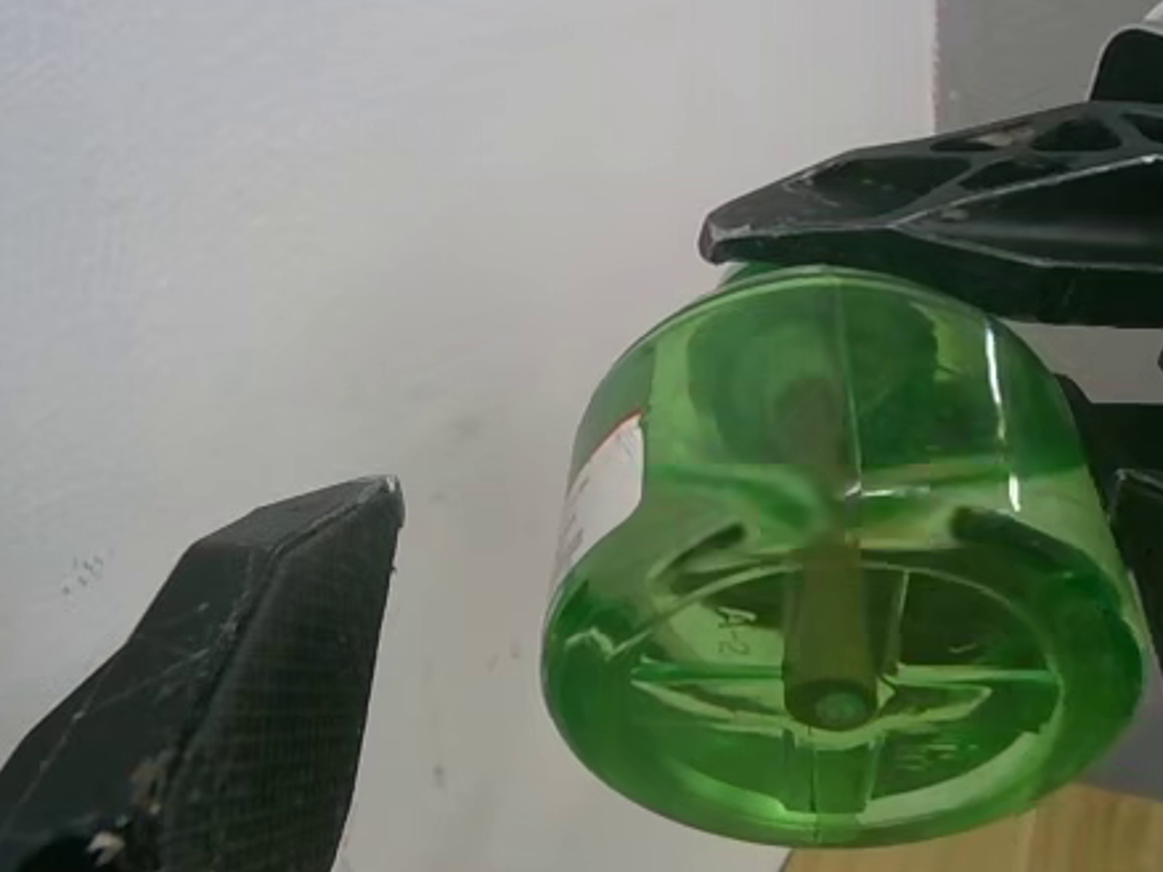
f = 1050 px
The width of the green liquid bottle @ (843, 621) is 5.1 centimeters.
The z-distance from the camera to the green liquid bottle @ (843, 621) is 9.2 centimeters.
